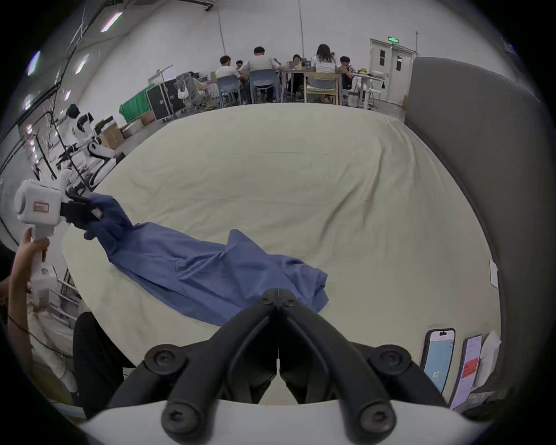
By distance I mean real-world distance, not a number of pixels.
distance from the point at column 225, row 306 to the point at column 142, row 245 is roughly 263 mm
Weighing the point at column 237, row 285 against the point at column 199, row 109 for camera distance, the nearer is the point at column 237, row 285.
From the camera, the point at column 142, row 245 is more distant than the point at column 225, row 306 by 103 mm.
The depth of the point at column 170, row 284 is 217 mm.
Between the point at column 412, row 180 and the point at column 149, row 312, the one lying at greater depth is the point at column 412, row 180.
